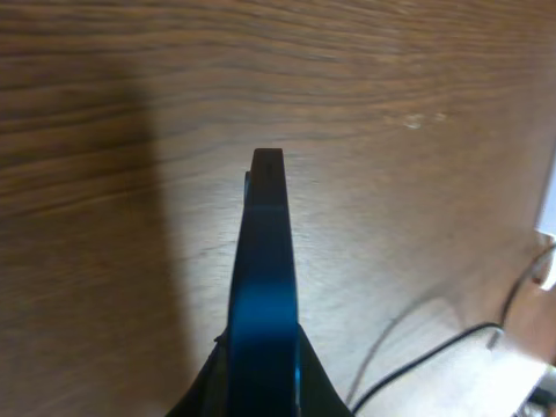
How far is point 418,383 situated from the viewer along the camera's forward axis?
1.010 ft

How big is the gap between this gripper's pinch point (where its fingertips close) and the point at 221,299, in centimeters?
5.7

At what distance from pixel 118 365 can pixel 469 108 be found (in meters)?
0.234

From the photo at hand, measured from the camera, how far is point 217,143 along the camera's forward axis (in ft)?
0.420

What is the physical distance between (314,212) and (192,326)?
0.229 ft

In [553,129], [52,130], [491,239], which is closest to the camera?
[52,130]

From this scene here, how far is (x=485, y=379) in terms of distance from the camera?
443 mm

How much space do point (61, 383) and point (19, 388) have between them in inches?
0.46

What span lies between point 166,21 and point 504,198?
30.4 cm

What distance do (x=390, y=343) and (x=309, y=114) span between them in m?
0.177

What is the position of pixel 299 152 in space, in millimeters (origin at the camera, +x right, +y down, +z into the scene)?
(9, -23, 153)

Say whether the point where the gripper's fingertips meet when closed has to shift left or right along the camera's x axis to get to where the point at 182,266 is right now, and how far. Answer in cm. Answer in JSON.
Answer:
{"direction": "left", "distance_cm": 3.2}

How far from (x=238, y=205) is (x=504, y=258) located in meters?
0.319

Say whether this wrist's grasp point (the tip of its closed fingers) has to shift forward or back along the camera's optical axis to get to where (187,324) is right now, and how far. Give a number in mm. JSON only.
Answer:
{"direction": "forward", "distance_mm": 46}

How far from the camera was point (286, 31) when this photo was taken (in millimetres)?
133

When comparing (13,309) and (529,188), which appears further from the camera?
(529,188)

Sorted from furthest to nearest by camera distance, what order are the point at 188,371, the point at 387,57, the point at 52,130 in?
the point at 387,57 > the point at 188,371 > the point at 52,130

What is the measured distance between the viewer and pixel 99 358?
0.122 m

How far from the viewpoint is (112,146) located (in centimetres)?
10.7

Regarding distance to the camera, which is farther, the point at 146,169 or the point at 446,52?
the point at 446,52

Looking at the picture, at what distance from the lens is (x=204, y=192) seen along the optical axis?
13.0 centimetres

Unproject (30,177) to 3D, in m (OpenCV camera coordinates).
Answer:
(-0.064, -0.008, 0.096)

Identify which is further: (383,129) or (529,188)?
(529,188)

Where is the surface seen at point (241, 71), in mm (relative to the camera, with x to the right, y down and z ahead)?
(-12, -46, 126)

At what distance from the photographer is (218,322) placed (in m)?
0.151

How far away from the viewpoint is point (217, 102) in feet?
0.407

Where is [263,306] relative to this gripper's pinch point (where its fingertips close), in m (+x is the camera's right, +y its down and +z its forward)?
(0.000, -0.019, -0.039)
